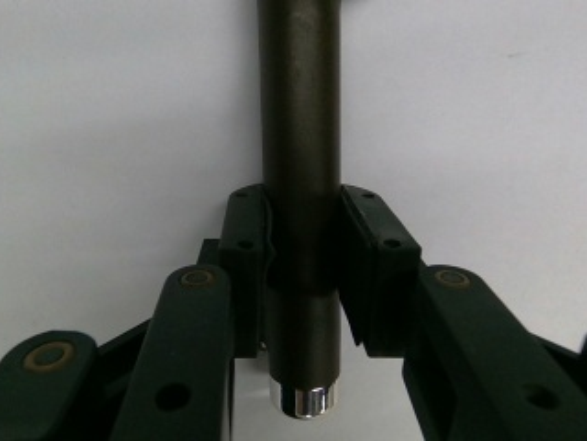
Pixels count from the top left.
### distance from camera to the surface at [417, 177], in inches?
4.6 inches.

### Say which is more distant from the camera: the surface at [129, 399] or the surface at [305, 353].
The surface at [305, 353].

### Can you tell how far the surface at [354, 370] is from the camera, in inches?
5.0 inches.

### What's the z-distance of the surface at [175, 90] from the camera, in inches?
3.8 inches.

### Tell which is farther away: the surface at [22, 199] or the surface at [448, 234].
The surface at [448, 234].

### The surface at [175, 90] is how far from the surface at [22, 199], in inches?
1.8 inches.

